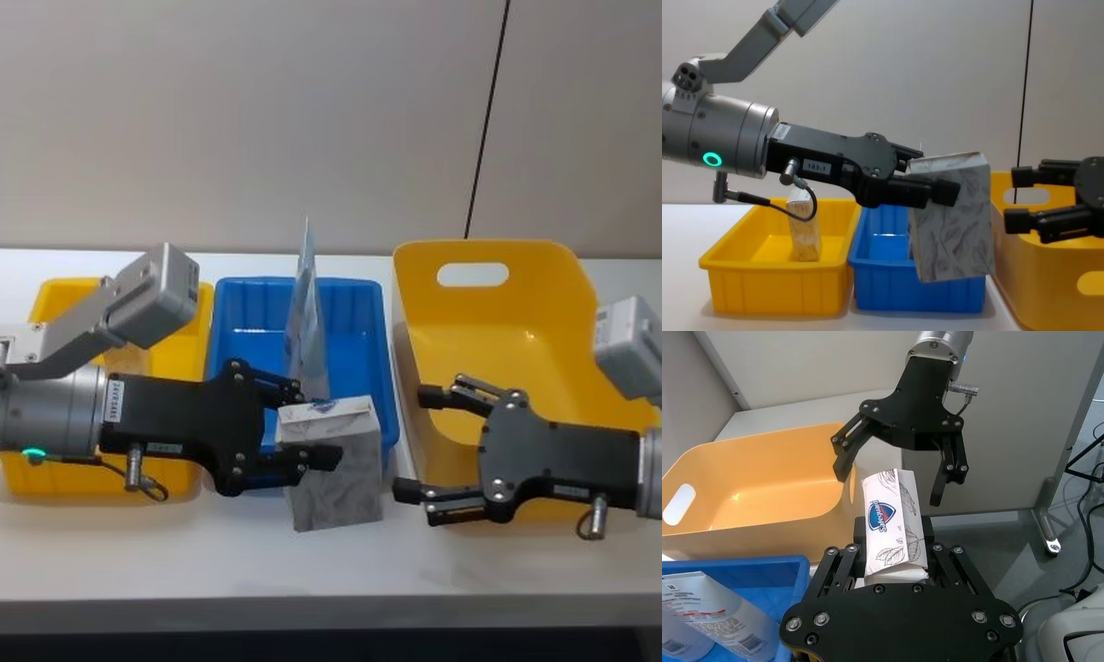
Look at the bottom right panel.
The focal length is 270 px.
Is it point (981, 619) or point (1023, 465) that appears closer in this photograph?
point (981, 619)

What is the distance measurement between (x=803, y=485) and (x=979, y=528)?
1025mm

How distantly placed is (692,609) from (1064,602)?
932mm

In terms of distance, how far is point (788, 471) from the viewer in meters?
0.476

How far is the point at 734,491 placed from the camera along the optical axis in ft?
1.676

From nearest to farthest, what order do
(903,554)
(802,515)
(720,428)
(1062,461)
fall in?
(903,554) → (802,515) → (720,428) → (1062,461)

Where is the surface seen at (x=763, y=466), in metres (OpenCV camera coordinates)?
(-0.204, -0.052, 0.464)

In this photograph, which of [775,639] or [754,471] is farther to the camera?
[754,471]

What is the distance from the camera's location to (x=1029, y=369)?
0.756 metres

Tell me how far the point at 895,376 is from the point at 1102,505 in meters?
1.187

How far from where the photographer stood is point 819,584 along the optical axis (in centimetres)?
13.4

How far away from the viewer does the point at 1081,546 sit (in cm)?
116.5

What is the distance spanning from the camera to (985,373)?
2.528 feet

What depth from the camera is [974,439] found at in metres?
0.942

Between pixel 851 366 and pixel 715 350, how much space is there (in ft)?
1.181

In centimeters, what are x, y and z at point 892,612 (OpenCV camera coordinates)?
(0.4, 4.7, 10.9)

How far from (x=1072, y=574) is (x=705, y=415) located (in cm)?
138.7

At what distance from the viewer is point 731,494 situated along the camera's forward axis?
1.680 feet

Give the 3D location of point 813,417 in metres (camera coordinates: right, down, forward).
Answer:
(-0.185, -0.215, 0.735)

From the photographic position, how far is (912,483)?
0.165m

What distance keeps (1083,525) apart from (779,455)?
1.367 metres

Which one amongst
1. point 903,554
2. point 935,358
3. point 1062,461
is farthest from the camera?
point 1062,461

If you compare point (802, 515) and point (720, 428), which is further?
point (720, 428)
